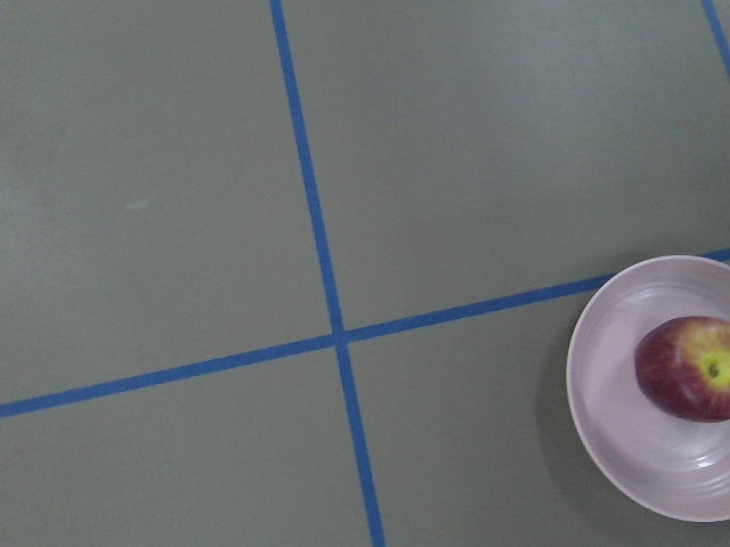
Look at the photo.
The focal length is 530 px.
point (467, 426) camera distance: 0.421 metres
distance from camera to point (455, 348): 0.431 metres
point-to-point distance point (467, 426)–point (455, 348): 0.062 metres
estimated depth of point (414, 441): 0.417 metres
estimated 3D distance, point (251, 153) to point (353, 479): 0.280 metres
